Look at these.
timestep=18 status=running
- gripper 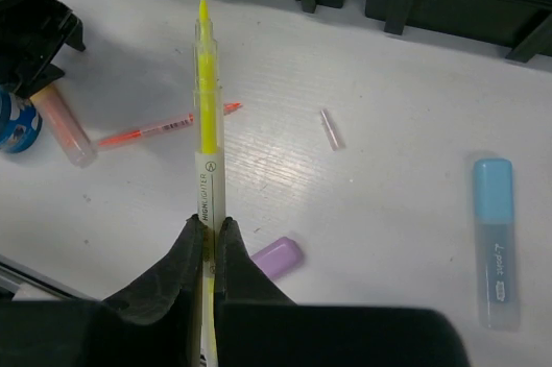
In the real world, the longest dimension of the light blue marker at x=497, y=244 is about 11.9 cm.
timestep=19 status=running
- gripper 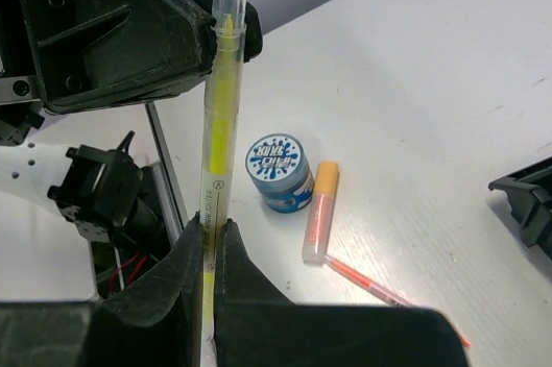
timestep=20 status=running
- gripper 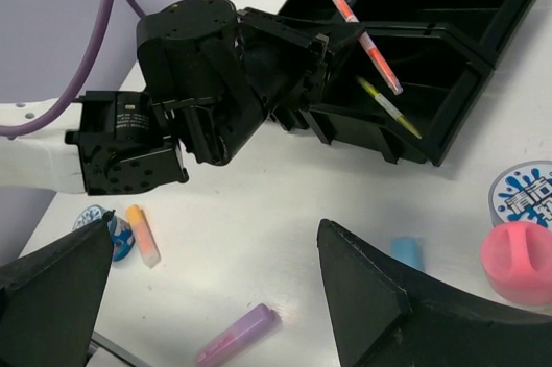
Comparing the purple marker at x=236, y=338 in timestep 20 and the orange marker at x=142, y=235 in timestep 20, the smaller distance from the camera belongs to the purple marker.
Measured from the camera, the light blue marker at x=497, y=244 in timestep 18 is 27.7 cm away.
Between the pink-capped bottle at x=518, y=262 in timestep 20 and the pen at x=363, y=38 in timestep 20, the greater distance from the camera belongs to the pen.
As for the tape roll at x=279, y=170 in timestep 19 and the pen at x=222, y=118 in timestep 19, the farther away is the tape roll.
